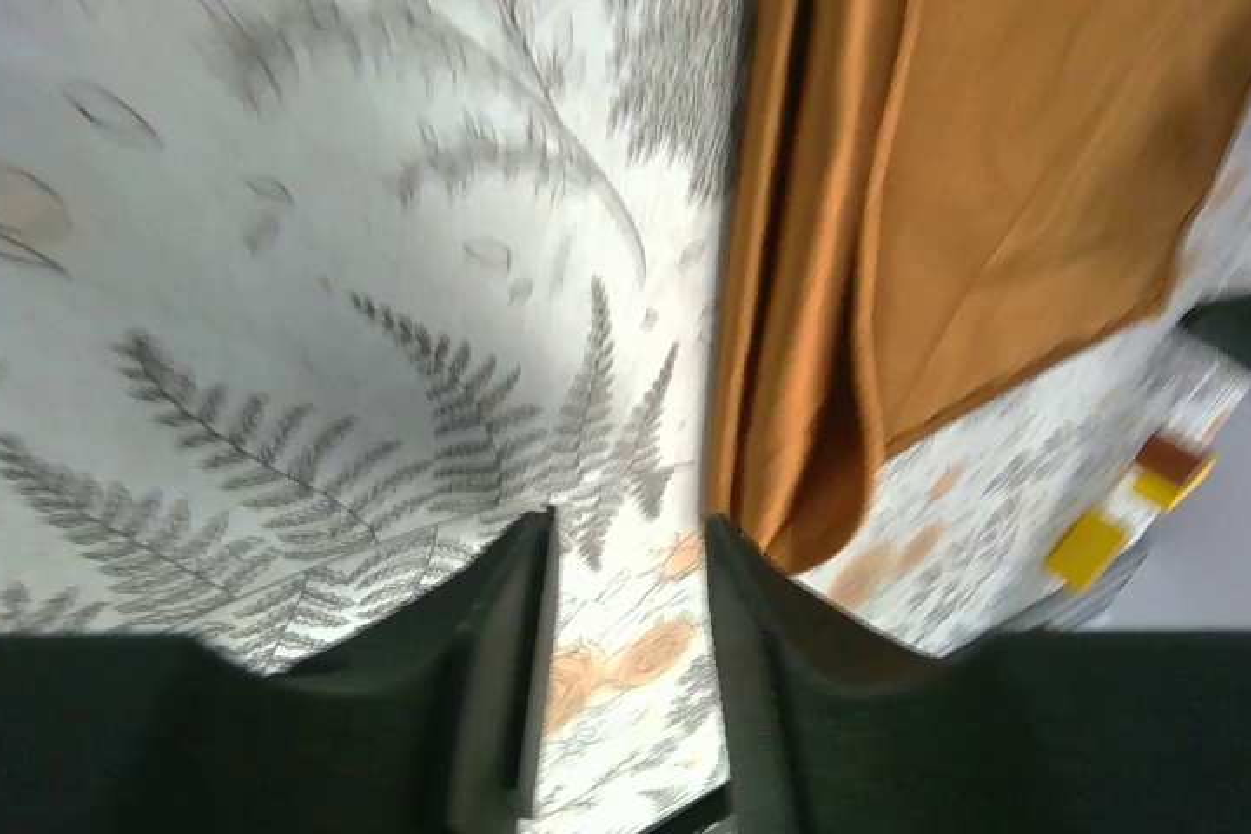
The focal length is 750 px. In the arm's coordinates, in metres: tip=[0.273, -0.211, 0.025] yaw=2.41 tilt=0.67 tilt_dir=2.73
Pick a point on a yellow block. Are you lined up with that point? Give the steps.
Yellow block: at (1095, 539)
Where the gripper would land if it went straight down: (577, 473)
Error right in the image ≈ 0.361 m
Error up in the image ≈ -0.239 m
Image right, in the arm's axes = (cos(yaw), sin(yaw)) = (cos(2.41), sin(2.41)) = (-0.744, 0.668)
Image up, in the arm's axes = (-sin(yaw), cos(yaw)) = (-0.668, -0.744)
Move = error right · image right + error up · image up = 0.361 · (-0.744, 0.668) + (-0.239) · (-0.668, -0.744) = (-0.109, 0.419) m
Target = tip + move = (0.273, -0.211) + (-0.109, 0.419) = (0.164, 0.208) m
Length of the move = √((-0.109)² + 0.419²) = 0.433 m
Lined up (within 0.02 m)? 0.433 ≥ 0.02, so no
